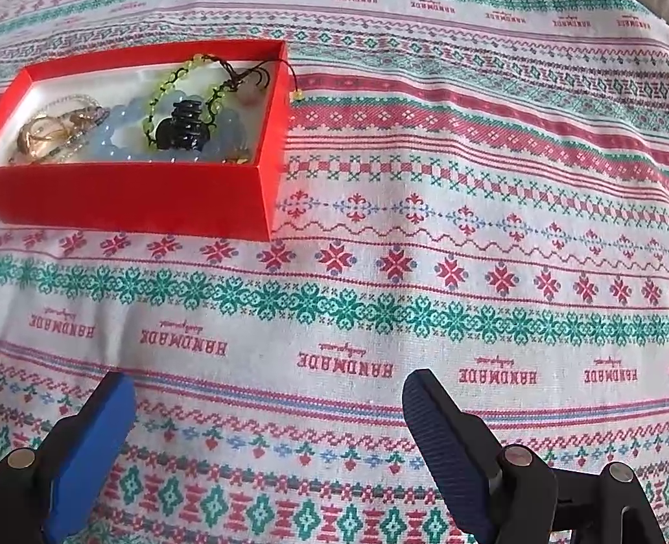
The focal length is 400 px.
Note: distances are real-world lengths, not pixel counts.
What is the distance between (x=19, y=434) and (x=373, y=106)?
0.267 metres

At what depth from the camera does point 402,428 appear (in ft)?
0.521

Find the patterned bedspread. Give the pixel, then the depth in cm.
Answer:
(462,216), 20.4 cm

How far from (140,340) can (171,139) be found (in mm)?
93

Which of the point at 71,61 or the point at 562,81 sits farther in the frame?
the point at 562,81

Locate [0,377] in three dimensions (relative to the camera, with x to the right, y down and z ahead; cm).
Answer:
(-16.6, 5.6, 14.5)

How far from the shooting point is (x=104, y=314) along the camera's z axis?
0.169 metres

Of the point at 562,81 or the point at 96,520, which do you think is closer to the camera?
the point at 96,520

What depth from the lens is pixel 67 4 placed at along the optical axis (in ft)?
0.944

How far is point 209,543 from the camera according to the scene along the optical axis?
0.405 feet

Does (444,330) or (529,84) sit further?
(529,84)

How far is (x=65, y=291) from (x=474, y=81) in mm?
298

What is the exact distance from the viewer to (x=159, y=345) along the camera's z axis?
6.43 inches

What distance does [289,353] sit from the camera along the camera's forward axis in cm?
16.7

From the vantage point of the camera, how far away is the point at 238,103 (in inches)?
7.20

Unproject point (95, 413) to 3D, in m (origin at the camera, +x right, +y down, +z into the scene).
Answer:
(-0.056, 0.035, 0.079)

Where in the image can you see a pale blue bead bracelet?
(118, 141)

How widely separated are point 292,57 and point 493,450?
0.254m

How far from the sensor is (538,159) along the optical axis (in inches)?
8.92
